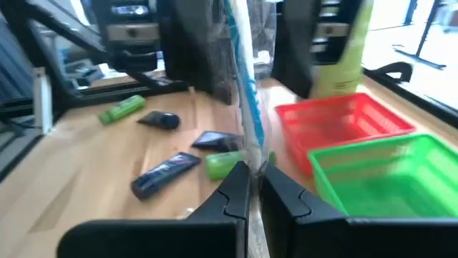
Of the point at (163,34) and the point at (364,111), the point at (364,111) is lower.
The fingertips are 159 mm off the tabletop.
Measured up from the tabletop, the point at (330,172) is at 23 mm.
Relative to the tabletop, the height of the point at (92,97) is 19 mm.
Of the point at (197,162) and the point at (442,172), the point at (442,172) is higher.
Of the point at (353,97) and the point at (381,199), the point at (381,199) is lower.
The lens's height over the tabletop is 237 mm.
